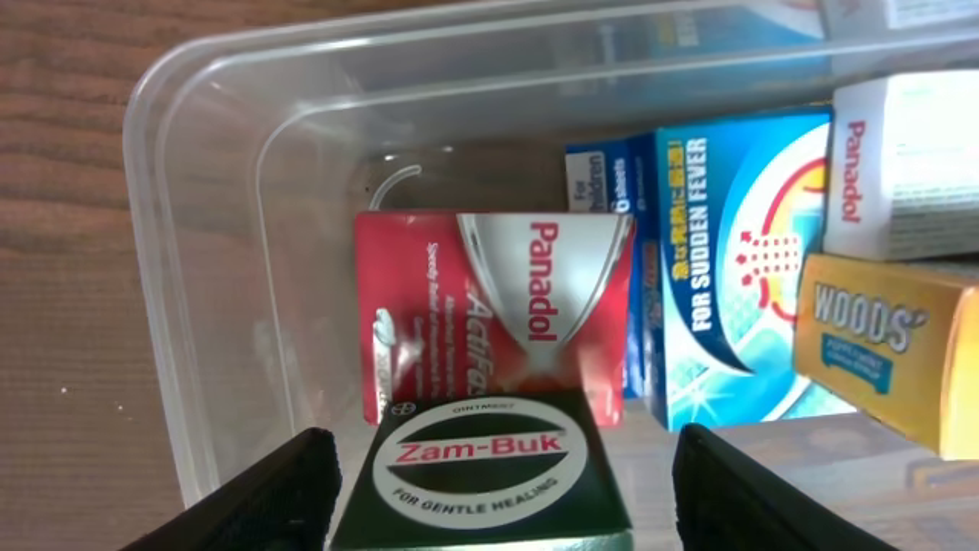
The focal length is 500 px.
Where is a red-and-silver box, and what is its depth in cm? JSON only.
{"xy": [494, 290], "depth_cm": 15.7}
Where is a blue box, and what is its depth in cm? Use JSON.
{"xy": [739, 182], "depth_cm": 15.9}
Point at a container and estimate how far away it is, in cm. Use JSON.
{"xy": [378, 132], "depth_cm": 18.1}
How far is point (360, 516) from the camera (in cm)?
11.3
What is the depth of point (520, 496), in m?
0.12
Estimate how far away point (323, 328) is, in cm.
19.1
